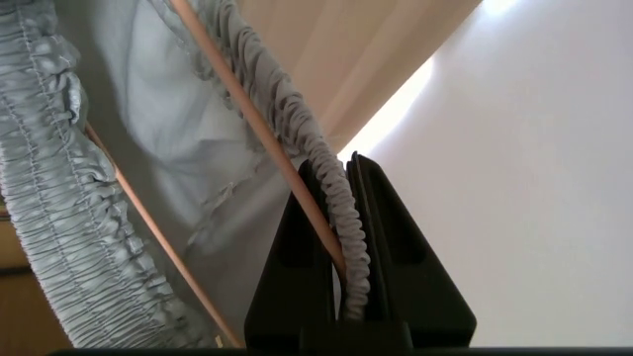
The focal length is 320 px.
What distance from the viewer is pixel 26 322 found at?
0.84 m

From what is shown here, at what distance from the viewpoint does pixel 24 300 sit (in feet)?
2.81

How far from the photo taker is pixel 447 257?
988 mm

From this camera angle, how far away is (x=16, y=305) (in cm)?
84.8

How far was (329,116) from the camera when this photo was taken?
134.4 cm

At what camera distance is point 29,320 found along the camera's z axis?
2.772ft

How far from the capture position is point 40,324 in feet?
2.79
